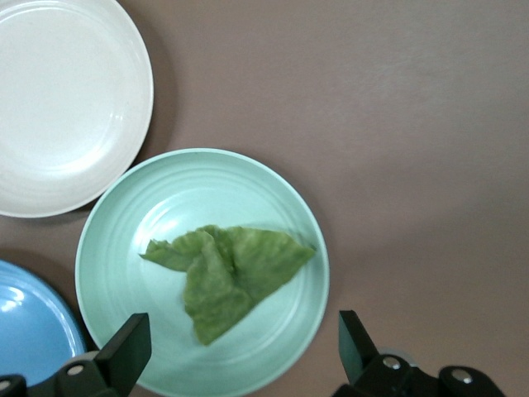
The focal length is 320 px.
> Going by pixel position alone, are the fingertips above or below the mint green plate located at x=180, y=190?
The fingertips appear below the mint green plate located at x=180, y=190 in the photo.
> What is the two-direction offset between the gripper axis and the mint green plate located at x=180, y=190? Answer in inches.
It's 2.3 in to the left and 2.2 in up.
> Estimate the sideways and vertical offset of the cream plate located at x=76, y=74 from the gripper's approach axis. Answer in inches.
To center the cream plate located at x=76, y=74 on the tool axis, the gripper moves 5.8 in to the left and 6.0 in up.
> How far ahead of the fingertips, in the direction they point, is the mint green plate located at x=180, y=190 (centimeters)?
About 10.5 cm along the axis.
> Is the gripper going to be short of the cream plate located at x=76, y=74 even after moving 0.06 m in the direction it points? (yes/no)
Yes.
